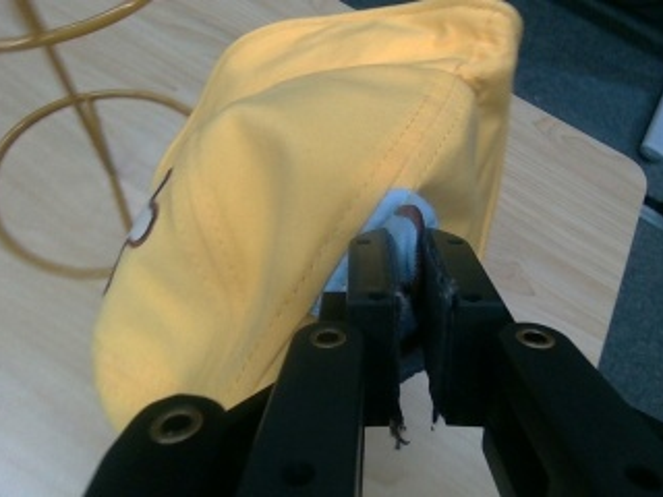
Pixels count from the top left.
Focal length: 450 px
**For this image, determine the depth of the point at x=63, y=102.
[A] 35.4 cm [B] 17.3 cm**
A

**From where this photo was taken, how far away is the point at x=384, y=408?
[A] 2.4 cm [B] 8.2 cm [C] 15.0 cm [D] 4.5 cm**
B

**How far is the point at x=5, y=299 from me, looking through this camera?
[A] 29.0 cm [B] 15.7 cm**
A

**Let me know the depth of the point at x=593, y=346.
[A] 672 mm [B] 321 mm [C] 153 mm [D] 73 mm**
B

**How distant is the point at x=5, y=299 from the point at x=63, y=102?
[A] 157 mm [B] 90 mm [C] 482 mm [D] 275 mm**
A

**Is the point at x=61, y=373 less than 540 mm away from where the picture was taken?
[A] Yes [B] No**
A

